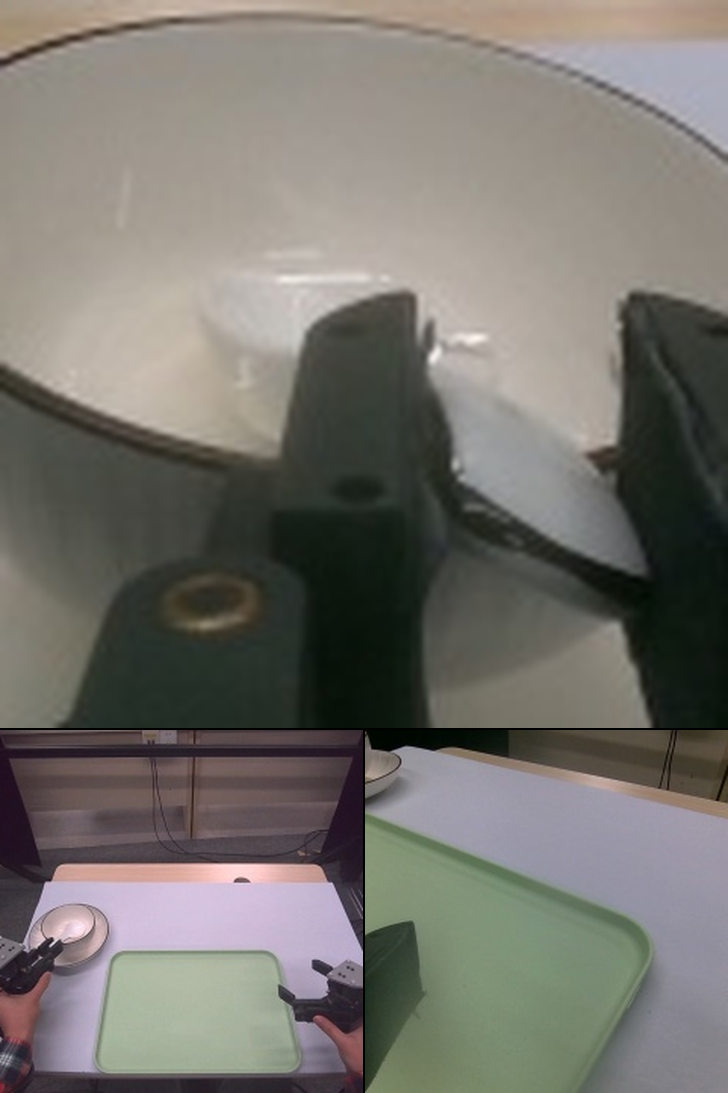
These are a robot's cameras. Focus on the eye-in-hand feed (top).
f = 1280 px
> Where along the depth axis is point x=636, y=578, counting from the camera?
Close to 9.2cm.
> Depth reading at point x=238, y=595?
It's roughly 7.2cm from the lens.
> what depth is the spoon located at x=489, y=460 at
Approximately 9.2cm.
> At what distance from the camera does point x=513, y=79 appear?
Roughly 20.3cm.
